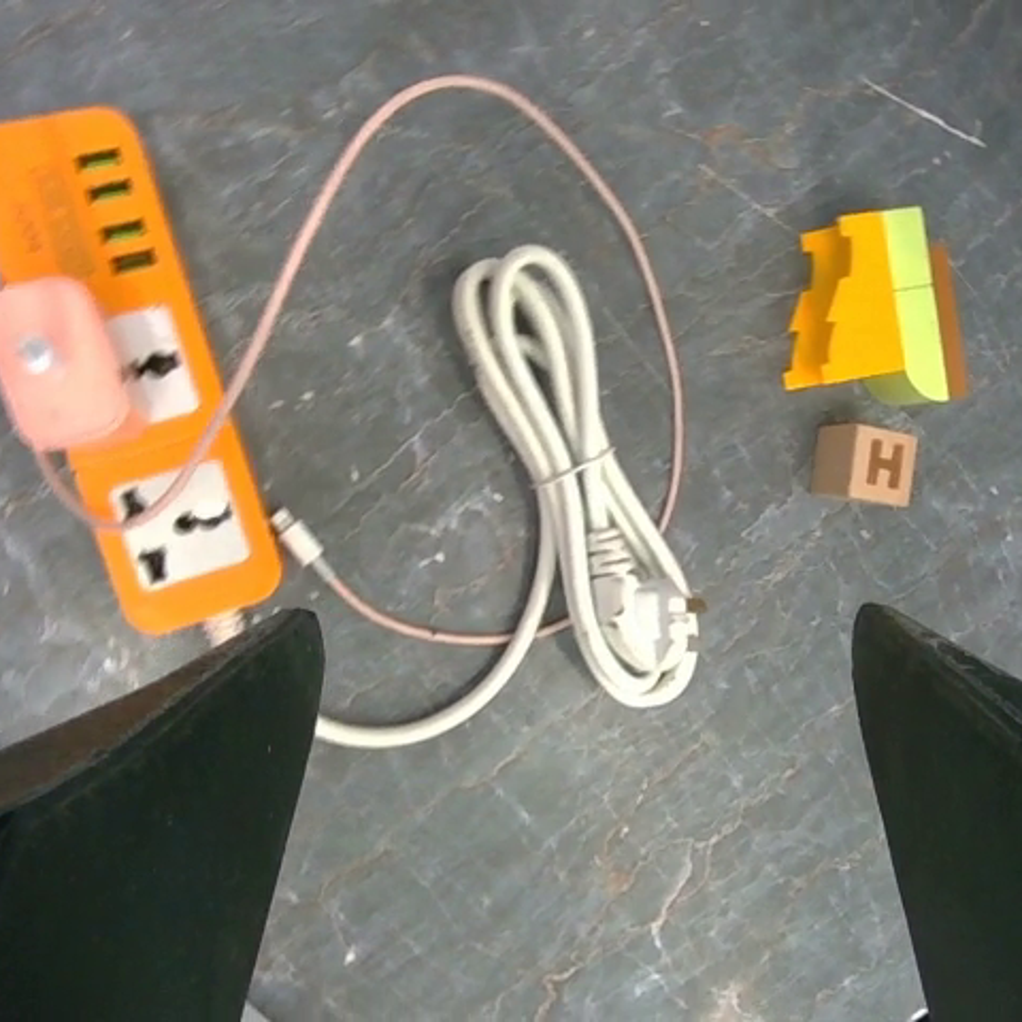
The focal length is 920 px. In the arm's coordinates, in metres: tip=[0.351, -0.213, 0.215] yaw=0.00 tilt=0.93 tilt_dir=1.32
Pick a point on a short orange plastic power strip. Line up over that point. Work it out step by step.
Short orange plastic power strip: at (58, 171)
Spot straight below the gripper: (417, 566)
Error right in the image ≈ -0.111 m
Error up in the image ≈ 0.122 m
Image right, in the arm's axes = (cos(yaw), sin(yaw)) = (cos(0.00), sin(0.00)) = (1.000, 0.000)
Image up, in the arm's axes = (-sin(yaw), cos(yaw)) = (0.000, 1.000)
Move = error right × image right + error up × image up = -0.111 × (1.000, 0.000) + 0.122 × (0.000, 1.000) = (-0.111, 0.122) m
Goal = tip + move = (0.351, -0.213) + (-0.111, 0.122) = (0.240, -0.091) m
Distance to move = √((-0.111)² + 0.122²) = 0.165 m
Lined up to begin with (within 0.02 m)? 0.165 ≥ 0.02, so no
